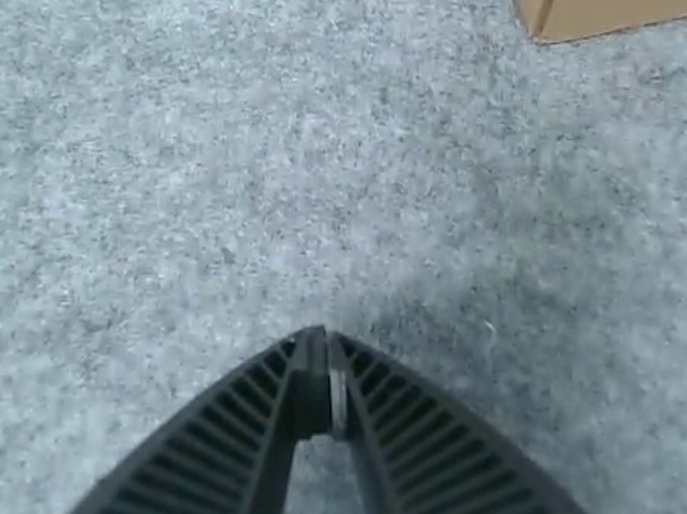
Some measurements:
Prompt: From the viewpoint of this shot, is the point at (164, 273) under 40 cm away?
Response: yep

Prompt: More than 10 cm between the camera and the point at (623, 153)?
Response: yep

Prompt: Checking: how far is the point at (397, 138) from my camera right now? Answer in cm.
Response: approximately 19.3 cm

